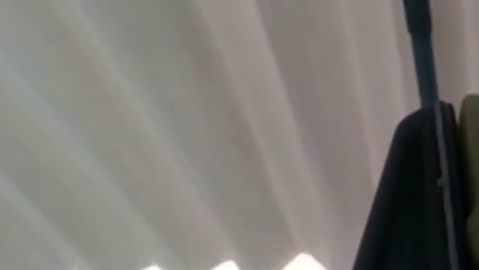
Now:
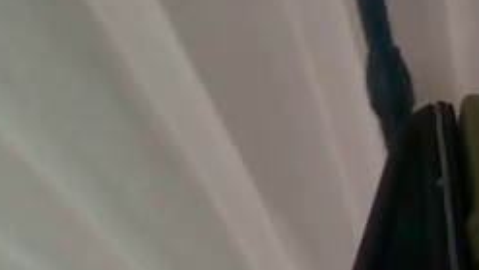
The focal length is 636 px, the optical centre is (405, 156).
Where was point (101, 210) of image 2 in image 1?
[160, 126]
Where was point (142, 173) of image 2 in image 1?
[197, 95]
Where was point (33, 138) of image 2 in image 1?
[114, 52]
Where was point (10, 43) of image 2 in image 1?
out of view
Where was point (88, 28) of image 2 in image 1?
out of view
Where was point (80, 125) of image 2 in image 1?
[153, 43]
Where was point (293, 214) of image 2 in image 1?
[323, 138]
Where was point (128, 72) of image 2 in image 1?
out of view
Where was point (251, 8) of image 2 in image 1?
out of view
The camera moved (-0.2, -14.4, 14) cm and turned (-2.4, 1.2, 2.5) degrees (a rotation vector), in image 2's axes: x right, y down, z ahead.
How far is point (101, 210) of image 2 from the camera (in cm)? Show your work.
Match in image 1: (160, 126)
Lens distortion: small
Corrected for the turn = (160, 126) rotated by (2.4, -1.2, -2.5) degrees = (142, 110)
Parallax in y = 110 - 210 = -100 px
Pixels from centre = 110 - 156 = -46 px
Depth = (focal length * move down - pixels from centre * move ahead) / parallax = (636 * (-14.4) - (-46) * 14) / (-100) = (-9158.4 - (-644)) / (-100) = -8514.4 / (-100) = 85.1 cm
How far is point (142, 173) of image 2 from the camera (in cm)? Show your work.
Match in image 1: (197, 95)
Lens distortion: small
Corrected for the turn = (197, 95) rotated by (2.4, -1.2, -2.5) degrees = (178, 77)
Parallax in y = 77 - 173 = -96 px
Pixels from centre = 77 - 156 = -79 px
Depth = (focal length * move down - pixels from centre * move ahead) / parallax = (636 * (-14.4) - (-79) * 14) / (-96) = (-9158.4 - (-1106)) / (-96) = -8052.4 / (-96) = 83.9 cm
